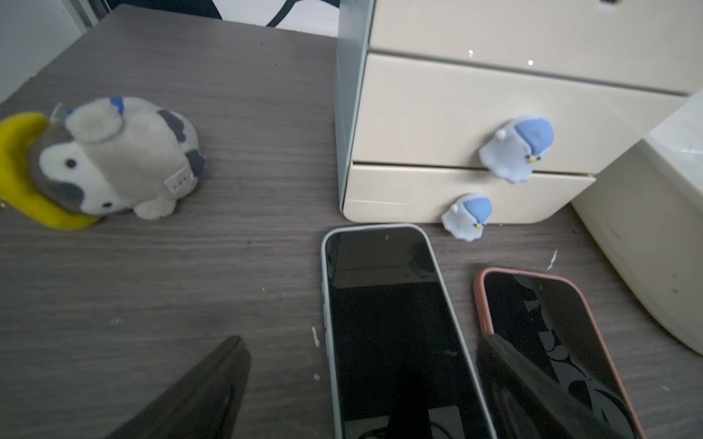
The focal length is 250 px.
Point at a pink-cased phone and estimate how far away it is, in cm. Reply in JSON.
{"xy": [479, 282], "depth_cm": 16.2}
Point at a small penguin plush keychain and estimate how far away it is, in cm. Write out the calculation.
Pixel: (518, 145)
Endpoints: (501, 128), (537, 162)
Size in the image = sqrt((537 - 501)^2 + (162 - 128)^2) = 50 px
True size: about 2.3 cm
Depth = focal length * true size / size in the image = 250 * 2.3 / 50 = 11.5 cm
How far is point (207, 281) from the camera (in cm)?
13.9
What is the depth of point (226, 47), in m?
0.297
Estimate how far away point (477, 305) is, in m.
0.157
